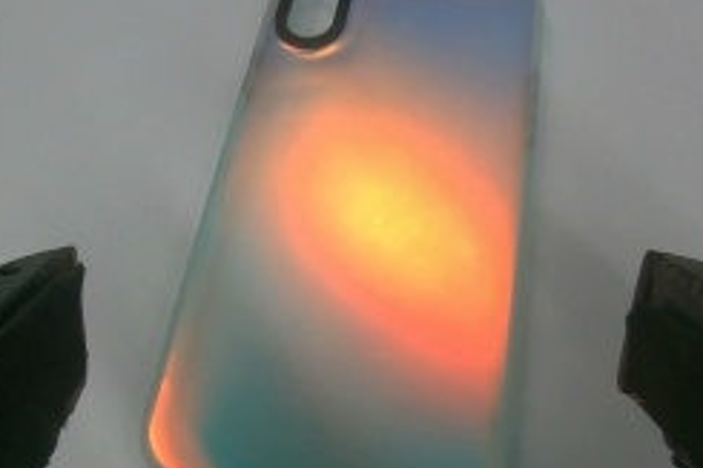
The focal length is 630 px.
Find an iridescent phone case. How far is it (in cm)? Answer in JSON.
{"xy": [334, 400], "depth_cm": 13.4}
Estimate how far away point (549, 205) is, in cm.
15.1
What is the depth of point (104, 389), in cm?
14.2
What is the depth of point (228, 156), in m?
0.16
